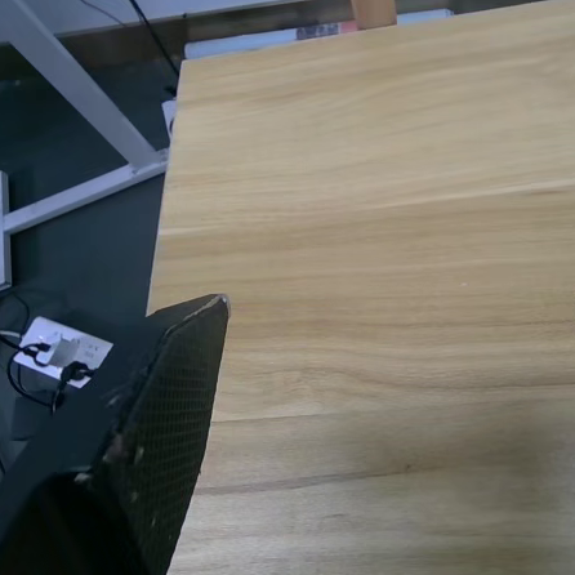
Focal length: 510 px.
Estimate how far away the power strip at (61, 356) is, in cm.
87.6
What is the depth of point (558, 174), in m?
0.197
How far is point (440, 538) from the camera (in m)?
0.149
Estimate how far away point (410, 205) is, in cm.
20.3
